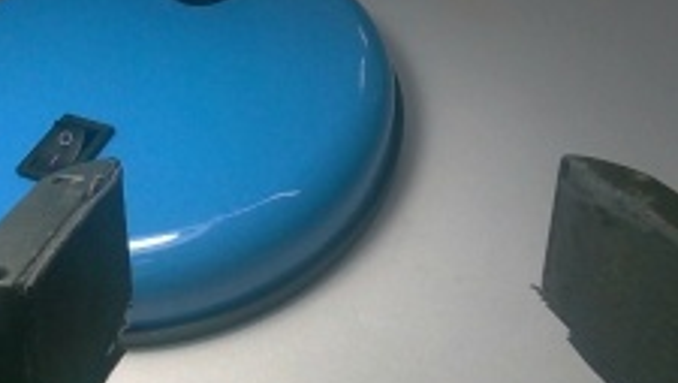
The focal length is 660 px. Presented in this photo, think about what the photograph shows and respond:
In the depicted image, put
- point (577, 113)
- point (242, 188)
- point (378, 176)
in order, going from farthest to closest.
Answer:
1. point (577, 113)
2. point (378, 176)
3. point (242, 188)

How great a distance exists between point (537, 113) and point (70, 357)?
0.518 ft

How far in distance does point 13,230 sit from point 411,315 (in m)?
0.101

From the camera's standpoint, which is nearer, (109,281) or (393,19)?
(109,281)

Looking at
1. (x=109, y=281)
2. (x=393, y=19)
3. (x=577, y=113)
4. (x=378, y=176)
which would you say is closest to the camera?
(x=109, y=281)

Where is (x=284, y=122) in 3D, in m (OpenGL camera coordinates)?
(-0.014, 0.017, -0.163)

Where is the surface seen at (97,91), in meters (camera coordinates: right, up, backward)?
(-0.063, 0.026, -0.168)

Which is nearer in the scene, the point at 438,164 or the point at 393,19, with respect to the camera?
the point at 438,164

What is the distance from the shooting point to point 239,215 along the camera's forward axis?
0.480ft

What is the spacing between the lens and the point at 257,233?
147 mm

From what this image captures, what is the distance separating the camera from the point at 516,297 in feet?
0.518

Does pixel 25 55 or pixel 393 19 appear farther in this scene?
pixel 393 19

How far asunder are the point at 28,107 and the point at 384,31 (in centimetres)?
11.6

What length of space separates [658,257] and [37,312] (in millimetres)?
70

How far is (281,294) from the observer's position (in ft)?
0.511

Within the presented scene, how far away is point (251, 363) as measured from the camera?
148 mm

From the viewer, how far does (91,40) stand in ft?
0.594

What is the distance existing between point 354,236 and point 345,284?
13 mm

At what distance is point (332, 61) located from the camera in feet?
0.578

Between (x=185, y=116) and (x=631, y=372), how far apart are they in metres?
0.117

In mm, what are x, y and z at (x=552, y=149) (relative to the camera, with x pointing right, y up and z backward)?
(59, 12, -188)

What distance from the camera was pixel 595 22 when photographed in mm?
224

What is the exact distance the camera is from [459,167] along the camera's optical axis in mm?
184
